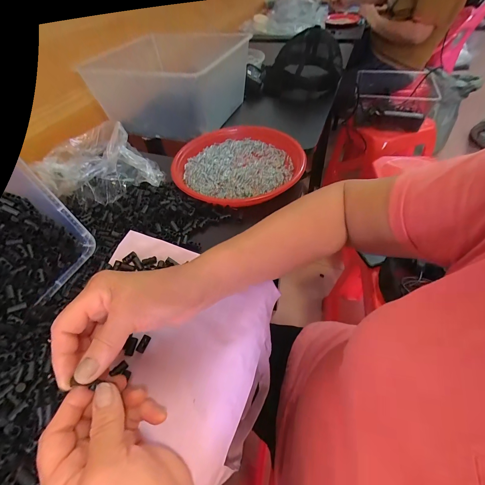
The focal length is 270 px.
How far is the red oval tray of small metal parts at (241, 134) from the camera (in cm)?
50.1
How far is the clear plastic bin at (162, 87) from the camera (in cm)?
63.2
